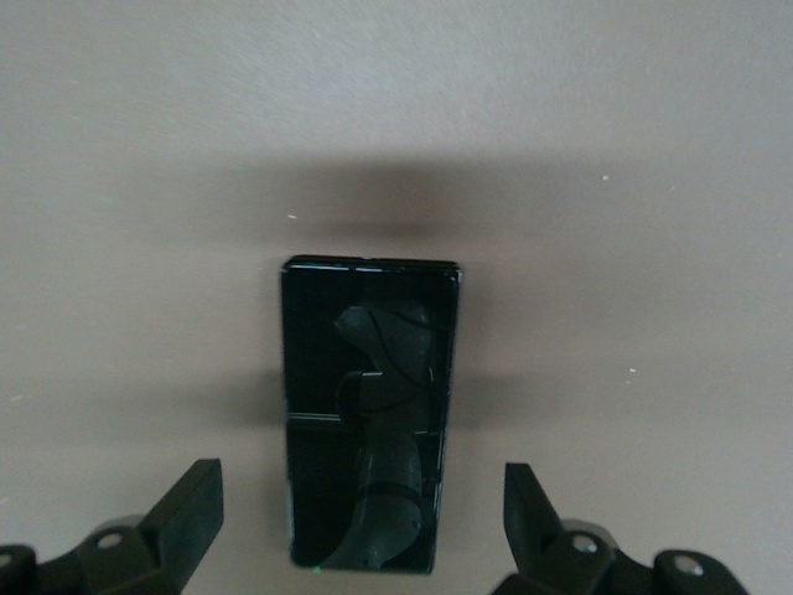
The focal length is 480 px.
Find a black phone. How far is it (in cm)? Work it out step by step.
Position in the image: (369, 322)
Endpoints: (286, 410), (446, 417)
Span in the image = √((446 - 286)² + (417 - 410)²) = 160 px
Real span ≈ 6.8 cm
Depth = focal length × real span / span in the image = 480 × 6.8 / 160 = 20.4 cm
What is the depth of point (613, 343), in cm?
20.9
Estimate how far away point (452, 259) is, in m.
0.195
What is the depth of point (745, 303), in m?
0.203
